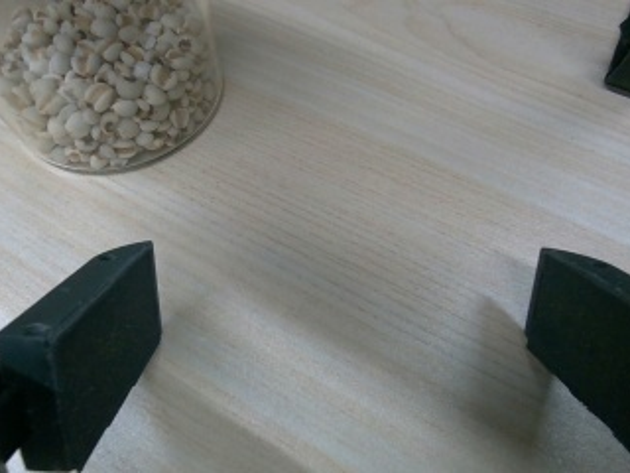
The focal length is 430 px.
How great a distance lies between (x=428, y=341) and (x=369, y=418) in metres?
0.022

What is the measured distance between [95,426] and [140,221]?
0.061 metres

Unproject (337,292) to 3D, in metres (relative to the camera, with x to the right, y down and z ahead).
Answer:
(0.005, 0.014, 0.105)

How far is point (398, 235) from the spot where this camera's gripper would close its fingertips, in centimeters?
1.8

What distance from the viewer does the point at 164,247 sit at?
0.109 m

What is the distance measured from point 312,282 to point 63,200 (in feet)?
0.237

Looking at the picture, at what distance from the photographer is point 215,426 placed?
90 mm

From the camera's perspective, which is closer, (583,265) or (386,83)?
(583,265)

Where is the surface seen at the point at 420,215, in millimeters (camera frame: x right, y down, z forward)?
(28, -6, 116)

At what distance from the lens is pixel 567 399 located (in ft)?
0.310

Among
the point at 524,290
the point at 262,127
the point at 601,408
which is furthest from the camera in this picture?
the point at 262,127

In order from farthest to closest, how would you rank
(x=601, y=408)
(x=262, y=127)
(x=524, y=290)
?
(x=262, y=127) > (x=524, y=290) > (x=601, y=408)

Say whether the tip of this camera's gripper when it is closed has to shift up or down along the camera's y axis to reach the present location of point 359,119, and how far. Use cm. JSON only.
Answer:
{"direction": "up", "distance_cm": 4.2}

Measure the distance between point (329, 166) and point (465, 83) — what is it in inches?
2.22

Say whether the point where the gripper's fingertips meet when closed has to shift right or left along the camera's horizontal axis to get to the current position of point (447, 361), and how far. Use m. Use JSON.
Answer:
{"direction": "right", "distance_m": 0.025}

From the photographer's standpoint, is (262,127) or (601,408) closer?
(601,408)

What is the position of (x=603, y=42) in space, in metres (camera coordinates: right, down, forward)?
(0.101, -0.068, 0.151)

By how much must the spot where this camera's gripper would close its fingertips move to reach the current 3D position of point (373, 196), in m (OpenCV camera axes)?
(0.010, -0.018, 0.006)

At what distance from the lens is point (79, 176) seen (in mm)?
119

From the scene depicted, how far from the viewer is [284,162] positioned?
0.403 ft

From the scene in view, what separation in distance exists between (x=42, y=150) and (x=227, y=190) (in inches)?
2.04

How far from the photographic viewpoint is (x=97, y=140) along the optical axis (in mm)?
109

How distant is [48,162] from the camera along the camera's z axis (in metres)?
0.120

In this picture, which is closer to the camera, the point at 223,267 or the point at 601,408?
the point at 601,408

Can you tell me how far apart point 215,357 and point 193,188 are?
0.156 ft

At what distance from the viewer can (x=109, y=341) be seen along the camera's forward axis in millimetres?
66

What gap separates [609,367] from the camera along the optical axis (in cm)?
7.0
